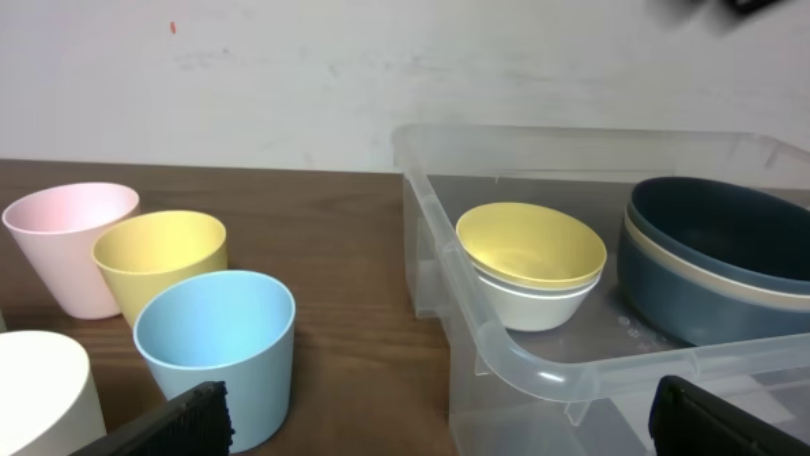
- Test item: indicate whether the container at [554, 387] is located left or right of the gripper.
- Right
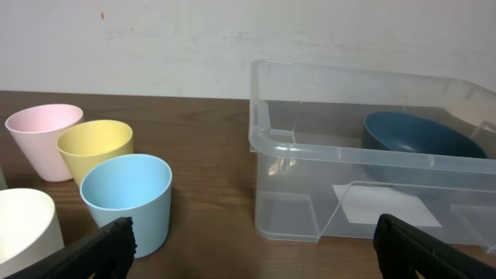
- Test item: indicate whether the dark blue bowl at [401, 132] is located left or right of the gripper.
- Right
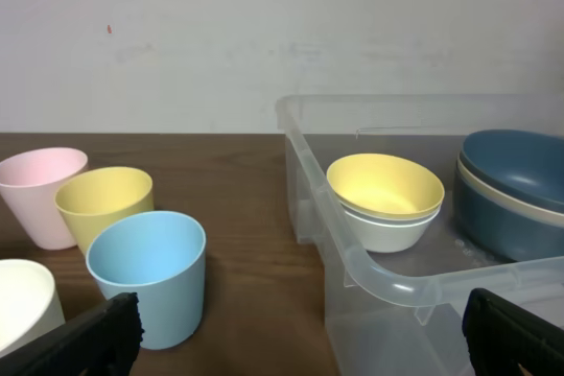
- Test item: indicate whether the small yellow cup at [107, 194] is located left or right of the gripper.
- Left
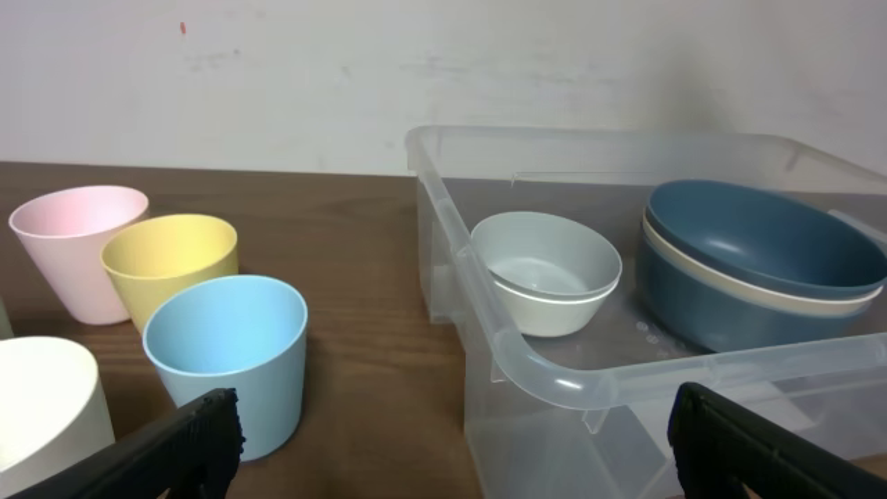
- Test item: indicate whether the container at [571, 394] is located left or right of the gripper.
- Right
